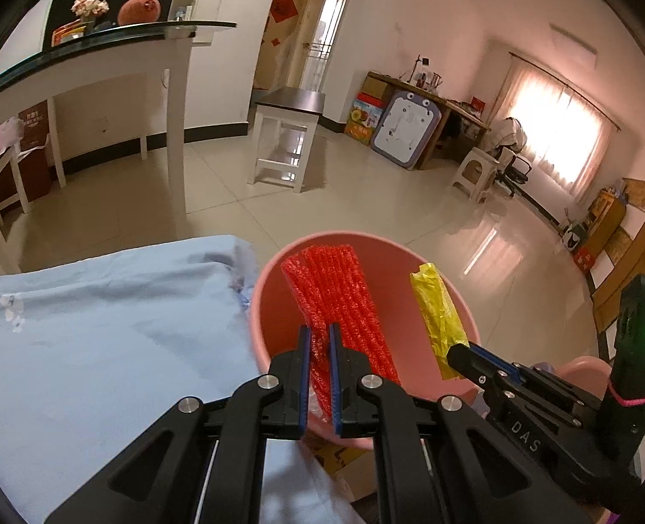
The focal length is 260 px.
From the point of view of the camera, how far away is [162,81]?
1071 mm

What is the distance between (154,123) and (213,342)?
5.718 ft

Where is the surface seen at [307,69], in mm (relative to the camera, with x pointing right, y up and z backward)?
(-166, 2316, -2479)

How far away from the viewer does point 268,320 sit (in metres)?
0.198

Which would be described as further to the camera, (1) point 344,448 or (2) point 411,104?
(2) point 411,104

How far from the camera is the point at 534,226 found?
2479mm

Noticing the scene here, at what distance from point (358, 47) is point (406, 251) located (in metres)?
2.523

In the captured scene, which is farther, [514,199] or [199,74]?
[514,199]

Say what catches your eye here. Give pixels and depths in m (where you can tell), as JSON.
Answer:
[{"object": "white glass-topped table", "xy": [108, 64]}, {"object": "red foam net sleeve", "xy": [339, 298]}, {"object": "pink bin", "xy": [268, 282], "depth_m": 0.204}, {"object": "light blue cloth", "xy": [99, 333]}, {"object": "yellow wrapper", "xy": [437, 311], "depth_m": 0.180}, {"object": "small white stool", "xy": [286, 118], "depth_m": 1.030}]

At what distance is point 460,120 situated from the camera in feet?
10.299

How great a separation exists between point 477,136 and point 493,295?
10.212ft

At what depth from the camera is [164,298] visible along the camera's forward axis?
195mm

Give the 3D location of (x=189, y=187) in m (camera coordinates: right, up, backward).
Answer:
(-0.668, 0.376, -1.142)

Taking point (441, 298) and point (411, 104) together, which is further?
point (411, 104)

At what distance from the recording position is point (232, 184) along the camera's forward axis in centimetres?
124.2

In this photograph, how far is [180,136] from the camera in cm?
51.6

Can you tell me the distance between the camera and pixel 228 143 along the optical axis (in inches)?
63.01

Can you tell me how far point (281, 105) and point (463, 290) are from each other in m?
1.226
